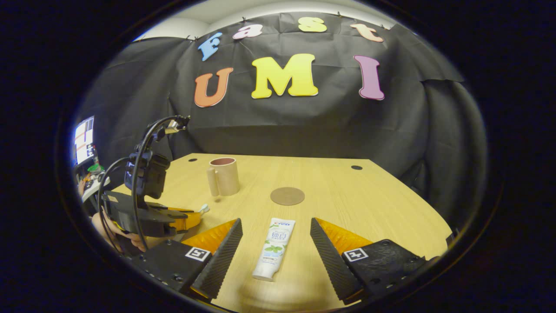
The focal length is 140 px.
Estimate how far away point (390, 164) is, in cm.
59.5
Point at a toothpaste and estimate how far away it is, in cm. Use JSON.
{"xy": [275, 248], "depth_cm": 18.0}
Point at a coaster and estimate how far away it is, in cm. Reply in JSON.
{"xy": [287, 196], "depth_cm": 36.0}
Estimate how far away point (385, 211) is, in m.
0.249
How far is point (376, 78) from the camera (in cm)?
44.0
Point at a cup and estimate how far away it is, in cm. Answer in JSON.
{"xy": [225, 176], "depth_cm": 34.4}
